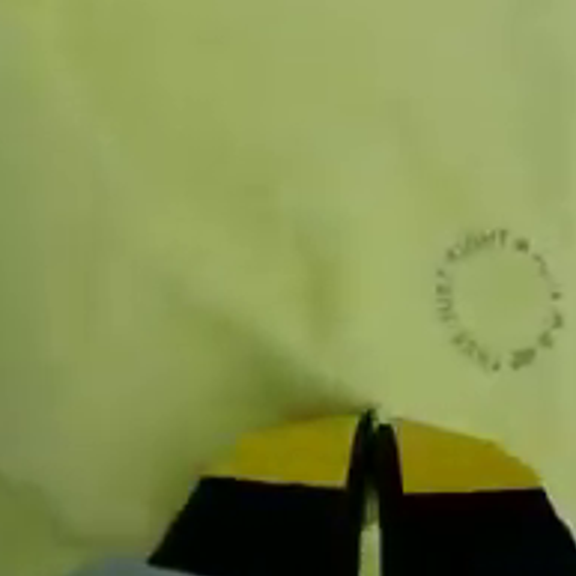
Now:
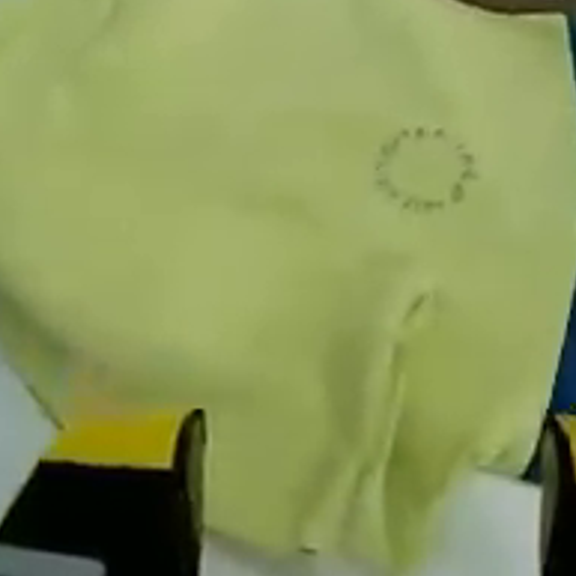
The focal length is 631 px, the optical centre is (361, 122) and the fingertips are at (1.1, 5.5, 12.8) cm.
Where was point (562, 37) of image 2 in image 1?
out of view
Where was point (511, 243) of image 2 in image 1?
[550, 457]
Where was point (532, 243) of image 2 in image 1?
[571, 467]
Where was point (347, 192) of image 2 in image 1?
[393, 280]
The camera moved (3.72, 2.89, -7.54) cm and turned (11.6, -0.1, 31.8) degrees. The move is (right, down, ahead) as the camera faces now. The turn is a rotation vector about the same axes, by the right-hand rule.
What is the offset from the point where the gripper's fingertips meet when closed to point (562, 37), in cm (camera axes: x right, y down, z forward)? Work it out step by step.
Same point in image 1: out of view, so can't triangulate
Depth by eye ≈ 24.6 cm
Right of the camera ≈ 8.2 cm
Down from the camera ≈ -3.5 cm
Offset = (right, down, depth) − fingertips = (8.2, -3.5, 24.6) − (1.1, 5.5, 12.8) = (7.1, -9.0, 11.8) cm
Would the fingertips close on that exact spot? no
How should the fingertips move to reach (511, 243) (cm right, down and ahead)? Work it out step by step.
Same point in image 1: (550, 457)
Lens distortion: too large to triangulate
Depth by eye ≈ 18.0 cm
Right of the camera ≈ 4.4 cm
Down from the camera ≈ 3.6 cm
Offset = (right, down, depth) − fingertips = (4.4, 3.6, 18.0) − (1.1, 5.5, 12.8) = (3.3, -1.9, 5.2) cm
Would the fingertips close on that exact spot? no
